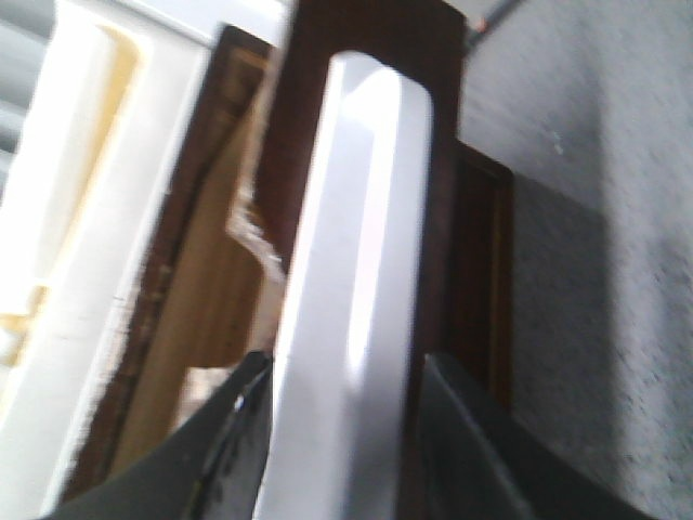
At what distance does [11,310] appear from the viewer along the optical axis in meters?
0.213

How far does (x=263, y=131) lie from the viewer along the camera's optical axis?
0.566 feet

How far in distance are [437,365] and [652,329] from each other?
0.611 feet

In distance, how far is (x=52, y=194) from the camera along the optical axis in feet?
0.759

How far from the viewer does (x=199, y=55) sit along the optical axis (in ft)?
0.936

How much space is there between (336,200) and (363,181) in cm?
1.4

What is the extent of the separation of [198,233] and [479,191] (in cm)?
17.8

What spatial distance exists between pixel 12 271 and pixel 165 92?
0.356 feet

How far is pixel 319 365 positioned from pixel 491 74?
14.39 inches

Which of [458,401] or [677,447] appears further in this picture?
[677,447]

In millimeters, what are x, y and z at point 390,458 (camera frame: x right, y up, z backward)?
(10, -51, -123)

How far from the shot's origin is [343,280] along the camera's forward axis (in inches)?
6.36

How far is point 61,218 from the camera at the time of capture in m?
0.229

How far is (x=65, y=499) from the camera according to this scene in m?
0.191

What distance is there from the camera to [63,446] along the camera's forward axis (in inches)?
7.89

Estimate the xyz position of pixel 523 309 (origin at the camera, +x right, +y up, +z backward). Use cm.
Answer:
(10.4, -4.2, -31.6)

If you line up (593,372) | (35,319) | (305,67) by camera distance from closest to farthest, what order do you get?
(305,67) < (35,319) < (593,372)

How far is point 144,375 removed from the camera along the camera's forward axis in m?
0.217

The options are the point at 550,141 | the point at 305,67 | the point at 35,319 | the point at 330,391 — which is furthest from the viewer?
the point at 550,141

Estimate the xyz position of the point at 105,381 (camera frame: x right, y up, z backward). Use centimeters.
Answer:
(-9.3, -5.5, -20.8)

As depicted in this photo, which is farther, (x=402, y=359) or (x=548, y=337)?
(x=548, y=337)

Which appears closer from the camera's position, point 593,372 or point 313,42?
point 313,42

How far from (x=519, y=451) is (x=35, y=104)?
0.847 feet
